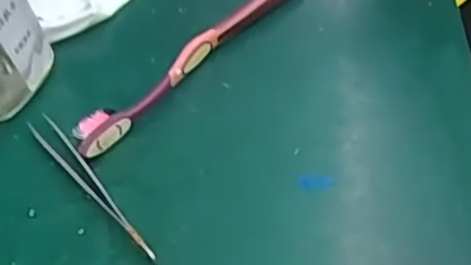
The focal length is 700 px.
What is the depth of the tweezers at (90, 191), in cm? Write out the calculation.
Edges: (34, 127), (154, 263)
True size across the view ≈ 9.0 cm
Apparent size = √((154 − 34)² + (263 − 127)²) = 181 px
Depth = focal length × true size / apparent size = 700 × 9.0 / 181 = 34.8 cm
